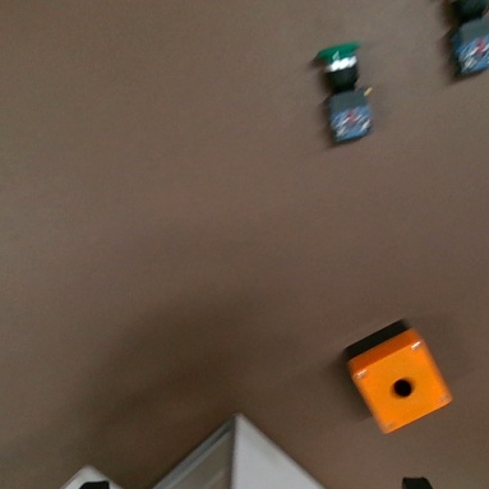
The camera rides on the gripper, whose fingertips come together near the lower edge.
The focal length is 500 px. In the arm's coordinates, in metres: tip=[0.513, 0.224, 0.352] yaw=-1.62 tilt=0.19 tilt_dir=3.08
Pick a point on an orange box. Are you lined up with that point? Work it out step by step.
Orange box: pixel (398, 382)
Going straight down, the gripper lands at: (276, 259)
Error right in the image ~ 0.122 m
Error up in the image ~ -0.117 m
Image right, in the arm's axes = (cos(yaw), sin(yaw)) = (cos(-1.62), sin(-1.62)) = (-0.049, -0.999)
Image up, in the arm's axes = (-sin(yaw), cos(yaw)) = (0.999, -0.049)
Move = error right * image right + error up * image up = 0.122 * (-0.049, -0.999) + (-0.117) * (0.999, -0.049) = (-0.123, -0.116) m
Goal = tip + move = (0.513, 0.224) + (-0.123, -0.116) = (0.390, 0.108) m
Distance to move = sqrt((-0.123)**2 + (-0.116)**2) = 0.169 m
Lined up (within 0.02 m)? 0.169 >= 0.02, so no
